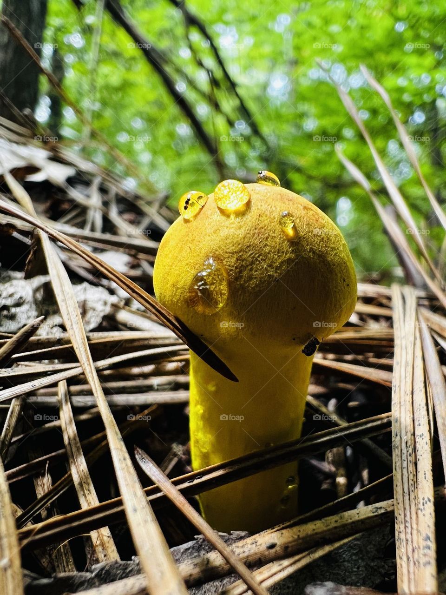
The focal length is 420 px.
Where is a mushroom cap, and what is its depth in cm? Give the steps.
Pixel: (259, 272)
Endpoints: (155, 261), (355, 281)
Size in pixels = √((355 − 155)² + (281 − 261)²) = 201 px
True size ≈ 2.2 cm
Depth = focal length × true size ÷ size in pixels = 420 × 2.2 ÷ 201 = 4.6 cm
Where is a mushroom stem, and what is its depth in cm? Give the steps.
Pixel: (249, 431)
Endpoints: (242, 529), (252, 345)
Size in pixels = √((252 − 242)² + (529 − 345)²) = 184 px
True size ≈ 2.3 cm
Depth = focal length × true size ÷ size in pixels = 420 × 2.3 ÷ 184 = 5.2 cm
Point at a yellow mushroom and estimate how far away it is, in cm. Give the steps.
Pixel: (254, 330)
Endpoints: (245, 529), (260, 181)
Size in pixels = √((260 − 245)² + (529 − 181)²) = 348 px
True size ≈ 3.9 cm
Depth = focal length × true size ÷ size in pixels = 420 × 3.9 ÷ 348 = 4.7 cm
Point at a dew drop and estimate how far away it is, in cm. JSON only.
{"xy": [208, 287], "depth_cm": 4.5}
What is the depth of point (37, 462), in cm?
5.4
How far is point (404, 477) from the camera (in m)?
0.05
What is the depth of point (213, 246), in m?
0.04
